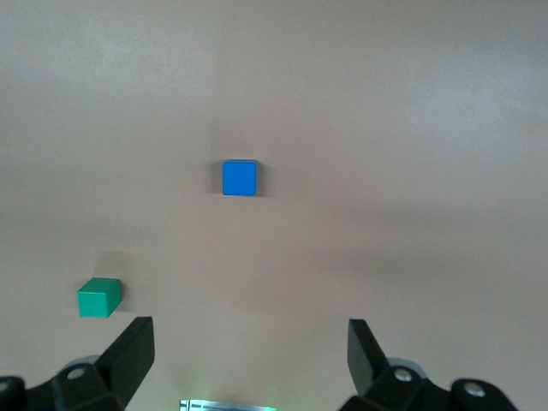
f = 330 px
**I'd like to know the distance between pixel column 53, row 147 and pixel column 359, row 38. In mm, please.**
510 millimeters

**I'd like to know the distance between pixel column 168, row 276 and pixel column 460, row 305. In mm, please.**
539 millimeters

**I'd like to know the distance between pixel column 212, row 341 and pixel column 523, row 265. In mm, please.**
587 millimeters

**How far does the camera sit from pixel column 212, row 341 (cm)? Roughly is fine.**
63 centimeters

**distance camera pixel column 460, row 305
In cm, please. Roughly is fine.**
61 centimeters

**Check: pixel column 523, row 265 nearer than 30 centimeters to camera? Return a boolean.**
false

